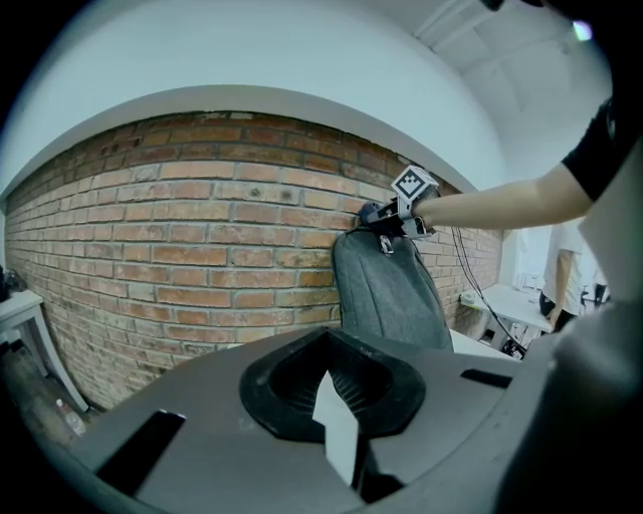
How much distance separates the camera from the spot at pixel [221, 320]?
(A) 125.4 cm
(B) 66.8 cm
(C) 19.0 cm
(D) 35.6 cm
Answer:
D
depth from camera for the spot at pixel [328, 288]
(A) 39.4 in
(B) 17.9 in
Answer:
B
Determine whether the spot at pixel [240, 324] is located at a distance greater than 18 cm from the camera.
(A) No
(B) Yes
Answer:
B
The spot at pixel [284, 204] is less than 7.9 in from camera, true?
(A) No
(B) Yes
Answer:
A
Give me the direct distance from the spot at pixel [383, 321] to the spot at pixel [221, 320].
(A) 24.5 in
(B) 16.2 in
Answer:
B
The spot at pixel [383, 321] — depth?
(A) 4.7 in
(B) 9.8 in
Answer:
B
